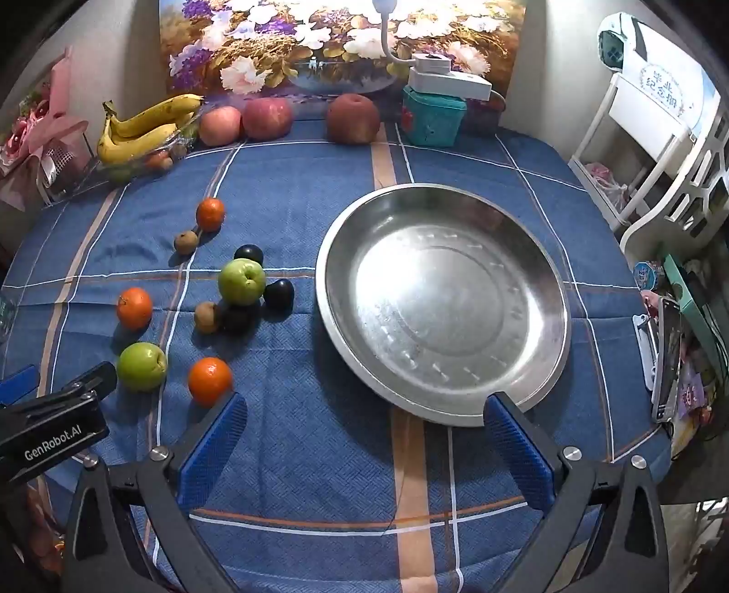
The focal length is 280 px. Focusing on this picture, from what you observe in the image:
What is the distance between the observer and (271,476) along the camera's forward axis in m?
0.162

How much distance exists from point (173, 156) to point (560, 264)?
21.92 inches

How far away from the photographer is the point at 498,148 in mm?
405

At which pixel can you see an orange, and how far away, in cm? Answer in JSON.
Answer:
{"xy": [210, 381], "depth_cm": 16.7}

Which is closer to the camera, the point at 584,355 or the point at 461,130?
the point at 584,355

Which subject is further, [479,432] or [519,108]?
[519,108]

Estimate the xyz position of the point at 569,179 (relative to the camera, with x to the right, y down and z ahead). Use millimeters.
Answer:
(396, -234, 403)

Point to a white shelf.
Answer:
(662, 159)

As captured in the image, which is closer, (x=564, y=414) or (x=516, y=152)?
(x=564, y=414)

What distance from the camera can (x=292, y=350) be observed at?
20.8 centimetres

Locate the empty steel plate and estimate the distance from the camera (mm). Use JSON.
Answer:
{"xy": [554, 292], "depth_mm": 230}

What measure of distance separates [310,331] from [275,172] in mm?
216

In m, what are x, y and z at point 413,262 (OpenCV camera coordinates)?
(0.046, -0.033, 0.263)

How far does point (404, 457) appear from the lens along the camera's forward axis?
0.177m

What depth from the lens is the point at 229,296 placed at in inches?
7.81

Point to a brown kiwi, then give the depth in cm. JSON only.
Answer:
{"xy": [206, 317], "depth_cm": 20.0}

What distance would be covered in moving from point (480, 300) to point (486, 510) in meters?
0.187

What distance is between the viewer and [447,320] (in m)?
0.236

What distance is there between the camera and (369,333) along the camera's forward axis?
22.4 cm

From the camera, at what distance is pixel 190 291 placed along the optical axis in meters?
0.228

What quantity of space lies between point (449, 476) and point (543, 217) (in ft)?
1.123

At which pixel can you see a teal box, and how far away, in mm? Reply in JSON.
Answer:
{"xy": [433, 119], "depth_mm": 329}
